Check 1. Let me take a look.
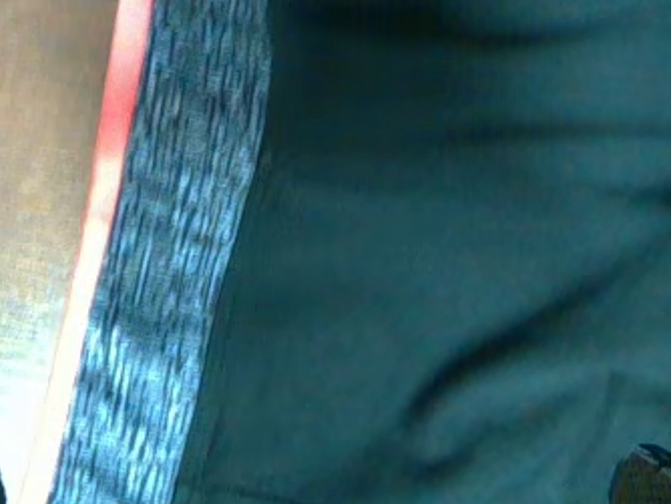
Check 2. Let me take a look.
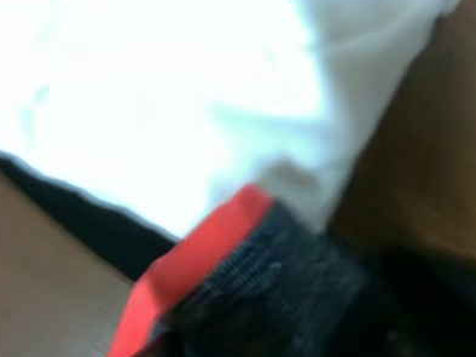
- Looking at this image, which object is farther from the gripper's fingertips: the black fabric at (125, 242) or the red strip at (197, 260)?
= black fabric
